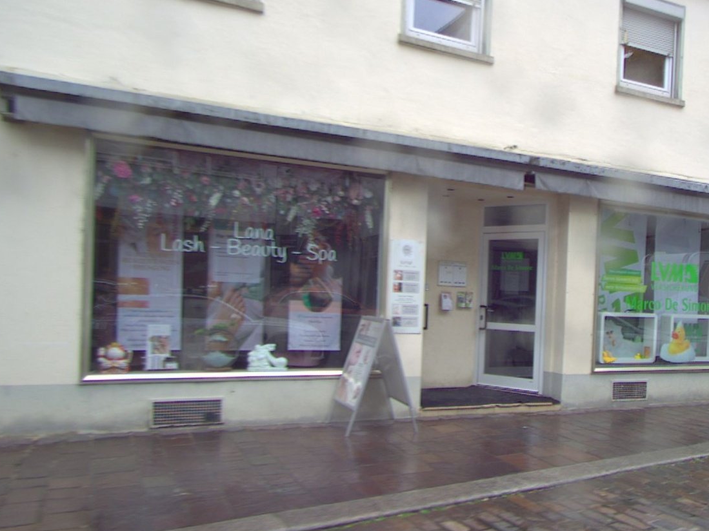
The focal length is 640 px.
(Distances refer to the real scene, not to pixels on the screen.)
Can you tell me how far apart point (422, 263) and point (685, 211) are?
3963mm

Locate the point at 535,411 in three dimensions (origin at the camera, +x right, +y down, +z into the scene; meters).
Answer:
(2.28, 1.76, 7.69)

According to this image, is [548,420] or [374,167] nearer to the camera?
[374,167]

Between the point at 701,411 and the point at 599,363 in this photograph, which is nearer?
the point at 599,363

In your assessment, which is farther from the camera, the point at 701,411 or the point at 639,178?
the point at 701,411

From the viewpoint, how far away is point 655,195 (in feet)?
26.0

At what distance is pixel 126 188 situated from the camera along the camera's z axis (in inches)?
273

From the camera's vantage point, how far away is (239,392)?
21.3 ft

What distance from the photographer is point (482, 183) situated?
7645 millimetres

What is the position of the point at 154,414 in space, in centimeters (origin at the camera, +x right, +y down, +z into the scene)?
(-185, 135, 624)

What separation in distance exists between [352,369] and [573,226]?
345 centimetres

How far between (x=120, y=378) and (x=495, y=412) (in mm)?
4010

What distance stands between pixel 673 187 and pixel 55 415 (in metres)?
7.53

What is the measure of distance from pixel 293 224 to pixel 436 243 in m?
2.22

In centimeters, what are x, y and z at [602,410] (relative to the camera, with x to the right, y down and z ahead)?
(318, 179, 776)

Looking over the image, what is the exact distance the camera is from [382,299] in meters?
6.98

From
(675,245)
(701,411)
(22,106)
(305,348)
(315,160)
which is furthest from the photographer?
(675,245)

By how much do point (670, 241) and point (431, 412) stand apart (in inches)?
184

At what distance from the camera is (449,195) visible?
8.70 m

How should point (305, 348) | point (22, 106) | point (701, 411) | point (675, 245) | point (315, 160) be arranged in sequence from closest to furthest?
1. point (22, 106)
2. point (315, 160)
3. point (305, 348)
4. point (701, 411)
5. point (675, 245)

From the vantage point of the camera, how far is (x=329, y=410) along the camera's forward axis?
6.73 meters

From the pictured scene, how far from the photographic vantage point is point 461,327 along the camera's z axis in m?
8.70

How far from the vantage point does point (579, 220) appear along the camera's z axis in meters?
7.81
